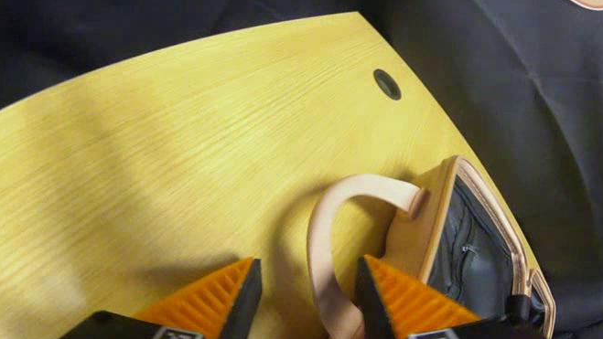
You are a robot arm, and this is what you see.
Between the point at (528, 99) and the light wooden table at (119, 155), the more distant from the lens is the point at (528, 99).
